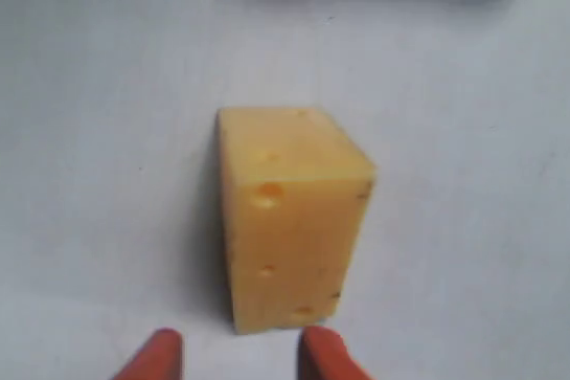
How far do the fingertips need to slide left or right to match up with the cheese? Report lengths in cm.
Answer: Just about 1.2 centimetres right.
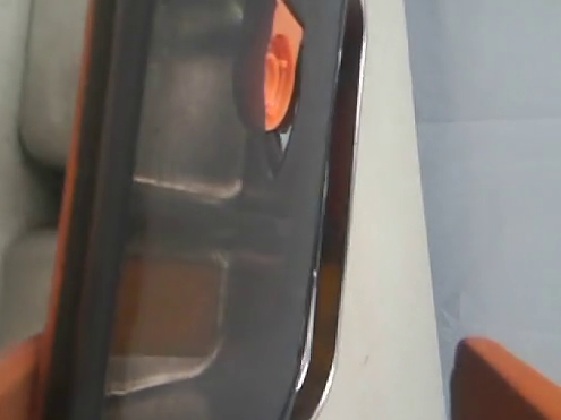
How far do the fingertips need to slide left or right to match up with the orange valve? Report lengths in cm.
Answer: Just about 0.8 centimetres right.
